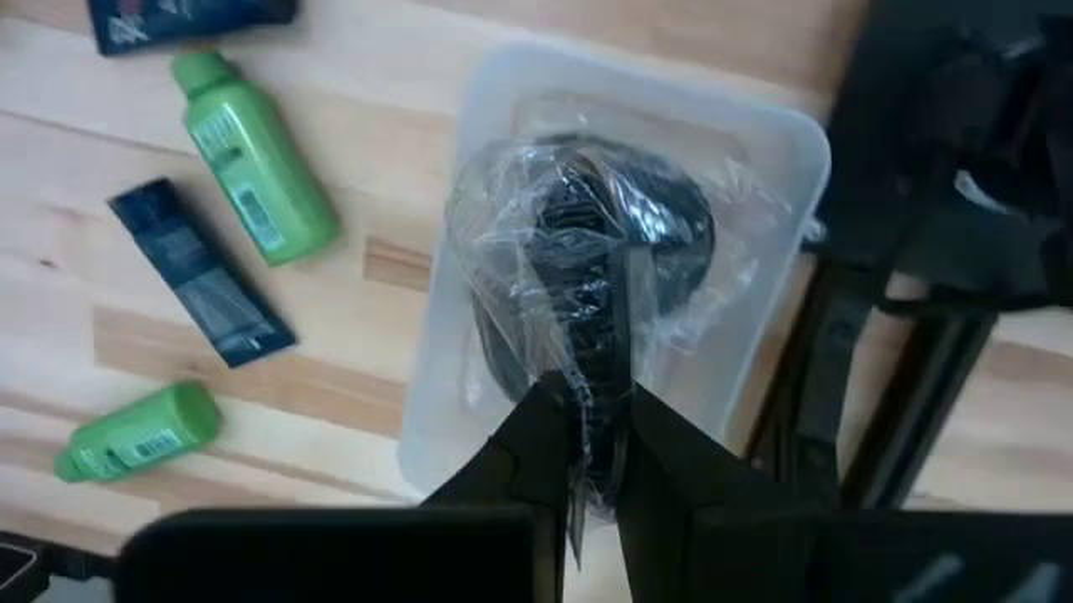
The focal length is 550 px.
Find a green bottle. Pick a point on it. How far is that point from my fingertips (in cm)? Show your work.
Where the fingertips would meet: pixel (592, 401), depth ~ 10.9 cm
Green bottle: pixel (237, 128), depth ~ 24.0 cm
Forward = object depth - fingertip depth = 24.0 - 10.9 = 13.1 cm
Right of the fingertips ~ -14.4 cm
Down from the fingertips ~ -9.8 cm
Distance = sqrt(forward**2 + right**2 + down**2) = sqrt(13.1**2 + (-14.4)**2 + (-9.8)**2) = 21.8 cm
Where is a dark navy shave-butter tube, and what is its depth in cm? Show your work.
Position in the image: (232, 315)
Edges: (138, 188), (264, 355)
Apparent span = sqrt((264 - 138)**2 + (355 - 188)**2) = 209 px
True span ~ 10.0 cm
Depth = focal length * true span / apparent span = 550 * 10.0 / 209 = 26.3 cm
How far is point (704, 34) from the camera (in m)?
0.233
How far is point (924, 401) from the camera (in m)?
0.254
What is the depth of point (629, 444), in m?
0.082
